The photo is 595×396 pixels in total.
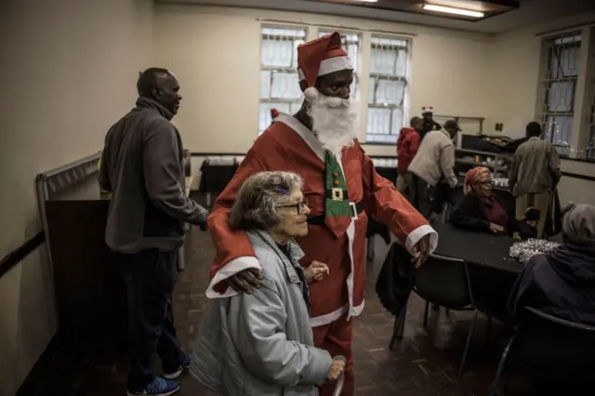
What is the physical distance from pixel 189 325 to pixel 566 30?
7109 millimetres

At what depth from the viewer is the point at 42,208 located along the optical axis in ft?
8.20

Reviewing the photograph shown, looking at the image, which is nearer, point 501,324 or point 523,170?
point 501,324

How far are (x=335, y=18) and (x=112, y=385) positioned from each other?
6.94 meters

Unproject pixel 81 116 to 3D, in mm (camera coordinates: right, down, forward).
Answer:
(-1534, -577, 3270)

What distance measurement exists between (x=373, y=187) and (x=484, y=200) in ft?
6.16

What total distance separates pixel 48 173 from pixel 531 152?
518 centimetres

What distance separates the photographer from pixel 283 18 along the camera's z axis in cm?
765

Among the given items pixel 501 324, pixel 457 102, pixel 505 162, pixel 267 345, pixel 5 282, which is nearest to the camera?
pixel 267 345

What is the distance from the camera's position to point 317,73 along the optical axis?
1669 mm

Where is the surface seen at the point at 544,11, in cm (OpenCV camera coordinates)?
(368, -278, 688)

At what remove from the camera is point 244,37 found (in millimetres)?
7582

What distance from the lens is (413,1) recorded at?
629 cm

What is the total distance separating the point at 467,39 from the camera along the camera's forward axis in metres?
8.66

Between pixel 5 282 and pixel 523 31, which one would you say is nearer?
pixel 5 282

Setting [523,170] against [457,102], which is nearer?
[523,170]

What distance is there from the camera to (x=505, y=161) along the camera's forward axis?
7.04 metres

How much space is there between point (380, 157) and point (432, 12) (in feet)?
8.50

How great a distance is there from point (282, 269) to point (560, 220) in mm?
5309

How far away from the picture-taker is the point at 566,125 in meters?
7.20

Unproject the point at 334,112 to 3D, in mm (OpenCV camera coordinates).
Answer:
(133, -309, 1675)

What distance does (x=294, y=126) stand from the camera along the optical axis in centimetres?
172

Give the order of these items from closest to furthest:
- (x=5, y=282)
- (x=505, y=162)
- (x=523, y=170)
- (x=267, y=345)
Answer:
(x=267, y=345) < (x=5, y=282) < (x=523, y=170) < (x=505, y=162)
